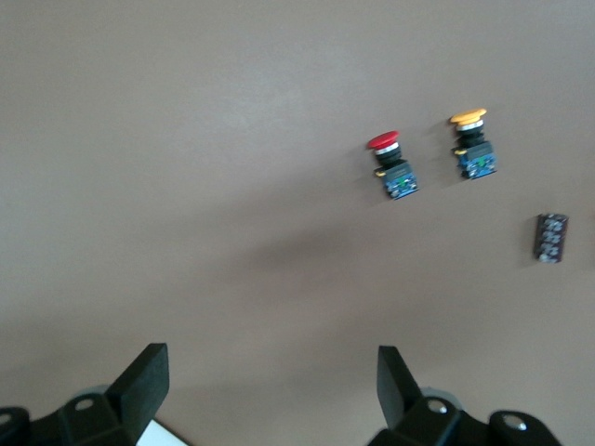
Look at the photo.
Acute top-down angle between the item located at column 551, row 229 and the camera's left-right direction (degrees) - 90 deg
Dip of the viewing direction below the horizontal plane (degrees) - 77 deg
